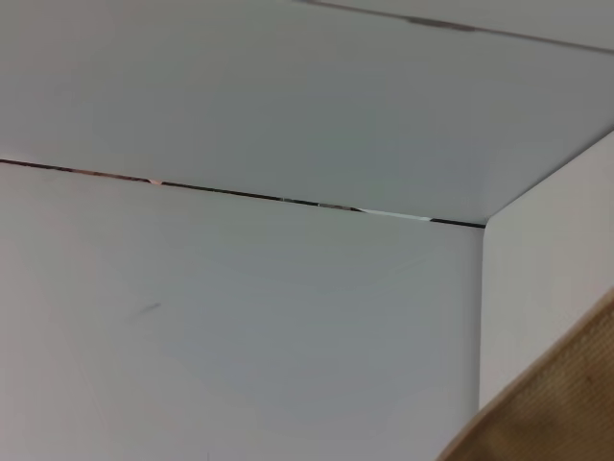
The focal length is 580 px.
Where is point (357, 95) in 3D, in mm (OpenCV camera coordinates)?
(39, -121, 518)

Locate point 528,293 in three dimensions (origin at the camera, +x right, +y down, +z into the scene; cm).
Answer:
(23.8, 6.8, 64.8)

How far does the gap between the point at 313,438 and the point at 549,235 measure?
1.207 feet

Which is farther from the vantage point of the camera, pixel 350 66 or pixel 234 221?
pixel 234 221

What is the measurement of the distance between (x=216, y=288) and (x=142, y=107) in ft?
0.867

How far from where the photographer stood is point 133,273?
0.744m

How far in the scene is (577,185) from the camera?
57.7 centimetres

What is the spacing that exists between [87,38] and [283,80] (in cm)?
16.3

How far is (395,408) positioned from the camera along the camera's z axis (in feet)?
2.436

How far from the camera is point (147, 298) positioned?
739 mm

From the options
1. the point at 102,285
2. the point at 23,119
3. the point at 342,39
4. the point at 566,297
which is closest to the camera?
the point at 342,39

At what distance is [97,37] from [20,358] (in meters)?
0.424

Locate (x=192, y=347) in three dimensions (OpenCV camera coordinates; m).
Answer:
(-0.152, 0.144, 0.730)

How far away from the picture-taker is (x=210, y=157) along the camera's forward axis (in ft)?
2.239

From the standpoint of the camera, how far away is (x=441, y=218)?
800mm

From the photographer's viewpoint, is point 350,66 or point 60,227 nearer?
point 350,66

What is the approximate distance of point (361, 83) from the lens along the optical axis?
49.8cm

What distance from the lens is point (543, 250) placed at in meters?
0.626

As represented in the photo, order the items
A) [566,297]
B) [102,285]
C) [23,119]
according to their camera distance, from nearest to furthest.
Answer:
[566,297] < [23,119] < [102,285]

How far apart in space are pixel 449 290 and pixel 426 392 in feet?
0.454

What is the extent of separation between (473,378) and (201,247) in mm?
395

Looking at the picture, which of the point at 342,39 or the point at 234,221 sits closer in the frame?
the point at 342,39

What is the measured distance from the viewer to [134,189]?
768 mm
